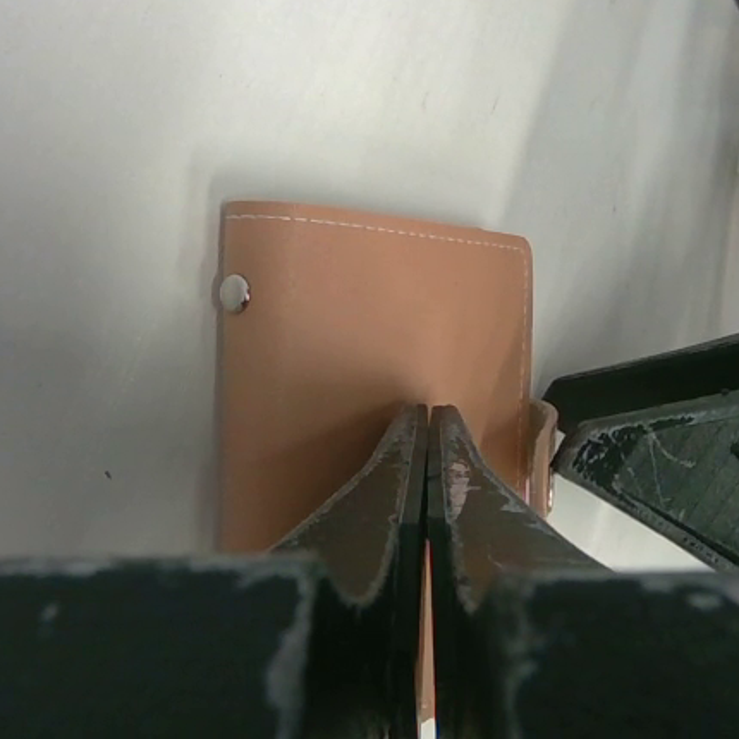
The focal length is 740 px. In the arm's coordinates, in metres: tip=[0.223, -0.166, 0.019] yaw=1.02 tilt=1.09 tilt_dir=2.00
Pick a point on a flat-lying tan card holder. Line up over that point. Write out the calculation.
Flat-lying tan card holder: pixel (382, 323)
Spot straight below the gripper: (368, 413)
Error right in the picture ≈ -0.007 m
Error up in the picture ≈ 0.021 m
Picture right, in the arm's axes = (cos(yaw), sin(yaw)) = (cos(1.02), sin(1.02)) = (0.523, 0.852)
Picture up, in the arm's axes = (-sin(yaw), cos(yaw)) = (-0.852, 0.523)
Move = error right × picture right + error up × picture up = -0.007 × (0.523, 0.852) + 0.021 × (-0.852, 0.523) = (-0.022, 0.005) m
Goal = tip + move = (0.223, -0.166) + (-0.022, 0.005) = (0.201, -0.161) m
Distance to move = √((-0.022)² + 0.005²) = 0.023 m
Lined up to begin with (within 0.02 m)? 0.023 ≥ 0.02, so no
